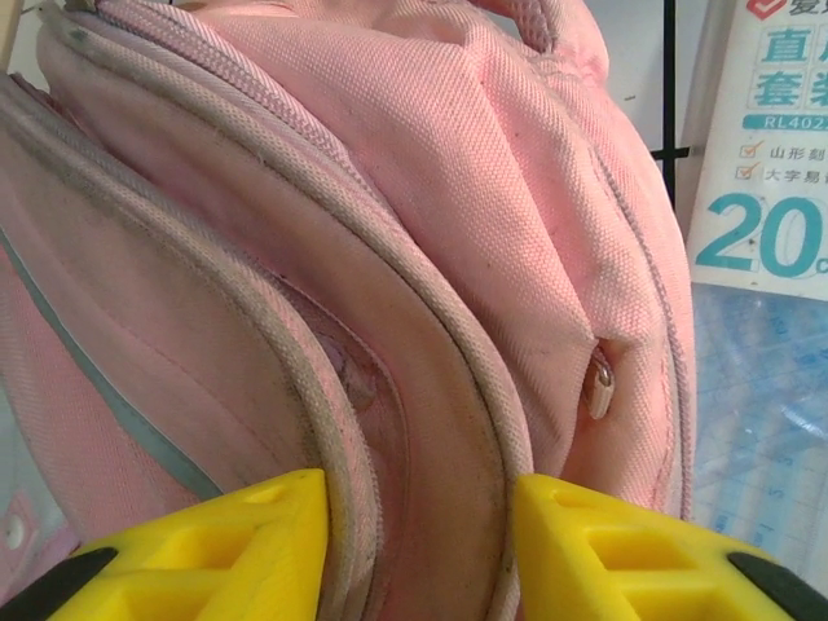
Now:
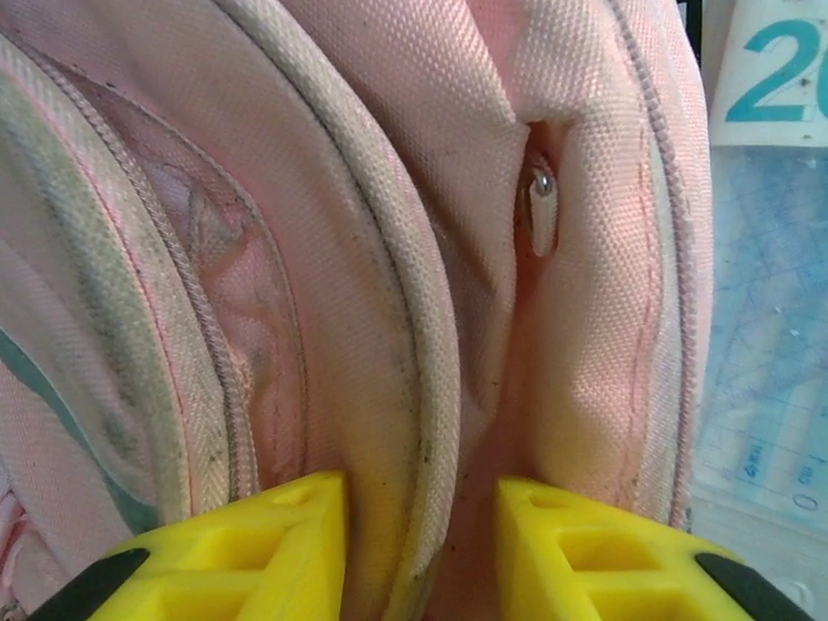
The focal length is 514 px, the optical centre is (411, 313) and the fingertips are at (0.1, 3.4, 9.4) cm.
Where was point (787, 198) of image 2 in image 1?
[741, 327]
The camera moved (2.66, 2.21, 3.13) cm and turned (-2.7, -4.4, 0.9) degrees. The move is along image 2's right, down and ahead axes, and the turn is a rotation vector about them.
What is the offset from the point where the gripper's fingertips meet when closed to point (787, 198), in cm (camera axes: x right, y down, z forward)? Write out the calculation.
Same point in image 1: (741, 327)
Lens distortion: small
Corrected for the turn = (741, 327) rotated by (2.7, 4.4, -0.9) degrees = (800, 297)
Disparity in y = 297 − 198 = 99 px
Pixels from centre = 297 − 313 = -16 px
Depth = (focal length × move down − pixels from centre × move ahead) / disparity = (514 × 2.21 − (-16) × 3.13) / 99 = (1135.94 − (-50.08)) / 99 = 1186.02 / 99 = 12.0 cm
Right of the camera = (x − centre x) × depth / focal length = (787 − 411) × 12.0 / 514 = 8.8 cm
Down from the camera = (y − centre y) × depth / focal length = (198 − 313) × 12.0 / 514 = -2.7 cm
From the fingertips = (right, down, depth) − fingertips = (8.8, -2.7, 12.0) − (0.1, 3.4, 9.4) = (8.7, -6.1, 2.6) cm
Between the fingers? no
